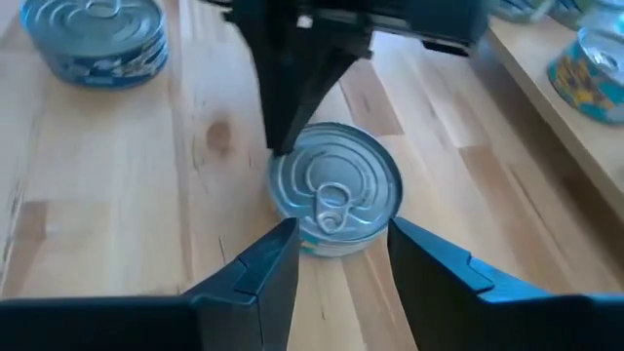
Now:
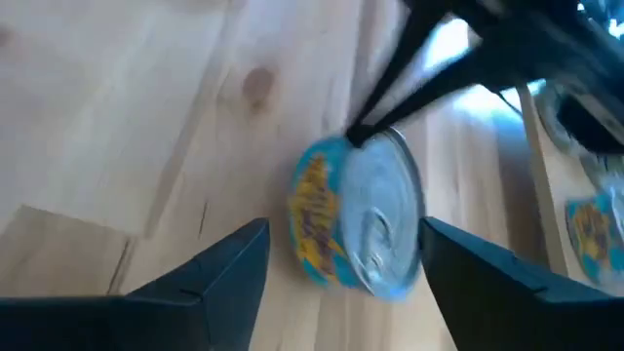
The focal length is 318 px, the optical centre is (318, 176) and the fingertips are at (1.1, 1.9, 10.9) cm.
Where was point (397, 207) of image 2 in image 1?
[357, 168]
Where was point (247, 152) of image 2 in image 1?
[232, 187]
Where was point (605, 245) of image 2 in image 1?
[593, 85]
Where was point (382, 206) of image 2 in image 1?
[333, 177]
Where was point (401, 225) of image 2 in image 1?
[367, 178]
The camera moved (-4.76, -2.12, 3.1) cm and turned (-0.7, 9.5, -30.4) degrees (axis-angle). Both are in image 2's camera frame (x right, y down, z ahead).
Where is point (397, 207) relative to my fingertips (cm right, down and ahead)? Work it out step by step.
Match in image 1: (357, 168)
Lens distortion: small
Without the rotation = (357, 168) rotated by (0.7, -9.5, 30.4) degrees = (306, 171)
Disparity in x = 306 - 397 = -91 px
Pixels from centre = 306 - 318 = -12 px
Depth = (focal length * move right - pixels from centre * move ahead) / disparity = (318 * (-4.76) - (-12) * 3.1) / (-91) = (-1513.68 - (-37.2)) / (-91) = -1476.48 / (-91) = 16.2 cm
Right of the camera = (x - centre x) * depth / focal length = (397 - 318) * 16.2 / 318 = 4.0 cm
Down from the camera = (y - centre y) * depth / focal length = (207 - 176) * 16.2 / 318 = 1.6 cm
Offset = (right, down, depth) - fingertips = (4.0, 1.6, 16.2) - (1.1, 1.9, 10.9) = (2.9, -0.3, 5.3) cm
Between the fingers? no
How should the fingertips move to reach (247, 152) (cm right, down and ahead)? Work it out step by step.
Match in image 1: (232, 187)
Lens distortion: small
Without the rotation = (232, 187) rotated by (0.7, -9.5, 30.4) degrees = (182, 122)
Disparity in x = 182 - 247 = -65 px
Pixels from centre = 182 - 318 = -136 px
Depth = (focal length * move right - pixels from centre * move ahead) / disparity = (318 * (-4.76) - (-136) * 3.1) / (-65) = (-1513.68 - (-421.6)) / (-65) = -1092.08 / (-65) = 16.8 cm
Right of the camera = (x - centre x) * depth / focal length = (247 - 318) * 16.8 / 318 = -3.8 cm
Down from the camera = (y - centre y) * depth / focal length = (152 - 176) * 16.8 / 318 = -1.3 cm
Offset = (right, down, depth) - fingertips = (-3.8, -1.3, 16.8) - (1.1, 1.9, 10.9) = (-4.9, -3.2, 5.9) cm
Between the fingers? no
